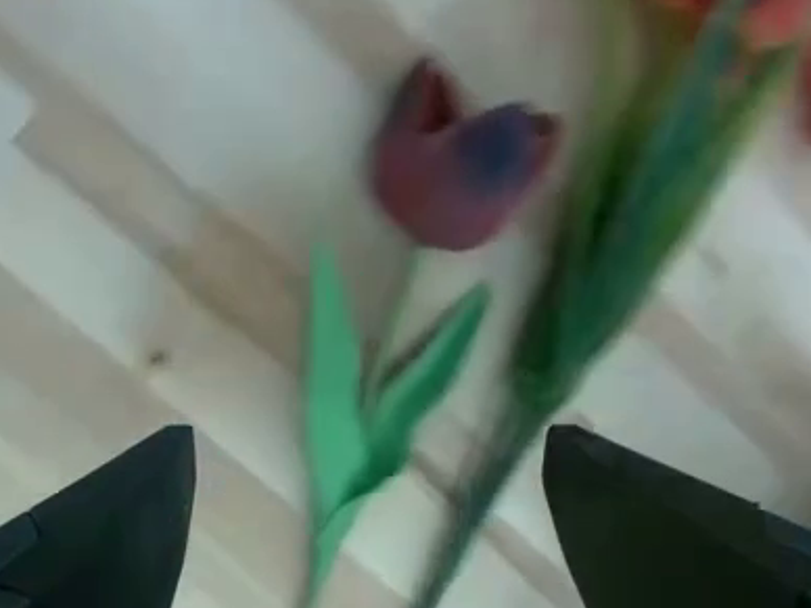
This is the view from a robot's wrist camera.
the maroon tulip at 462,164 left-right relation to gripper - Right
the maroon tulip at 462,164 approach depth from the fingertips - 8.4cm
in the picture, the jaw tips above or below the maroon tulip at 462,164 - Below
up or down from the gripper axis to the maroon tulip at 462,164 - Up
